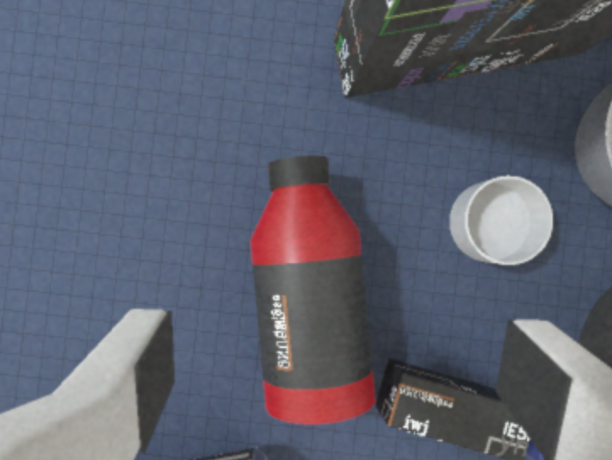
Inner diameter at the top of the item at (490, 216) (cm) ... 4.3
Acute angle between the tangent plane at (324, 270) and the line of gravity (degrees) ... 78
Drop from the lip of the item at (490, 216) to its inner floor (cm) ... 1.8
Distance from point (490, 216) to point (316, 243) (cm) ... 11.4
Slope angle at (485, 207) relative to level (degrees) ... 0
